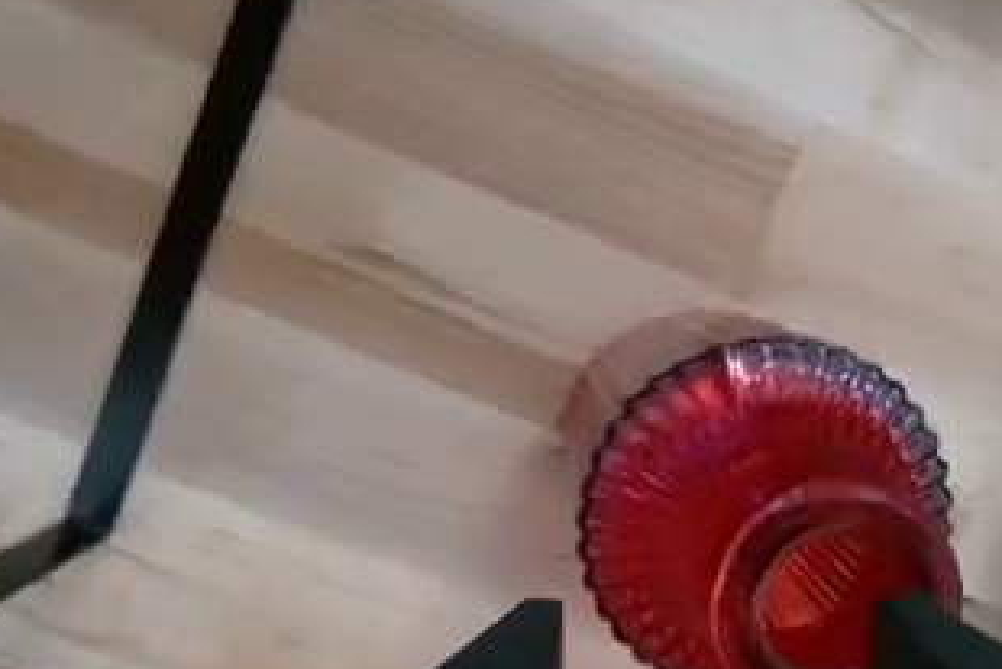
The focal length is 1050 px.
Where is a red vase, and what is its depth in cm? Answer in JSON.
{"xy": [770, 525], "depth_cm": 12.5}
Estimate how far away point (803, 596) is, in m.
0.12
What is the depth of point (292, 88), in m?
0.23
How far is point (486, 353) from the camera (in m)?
0.24
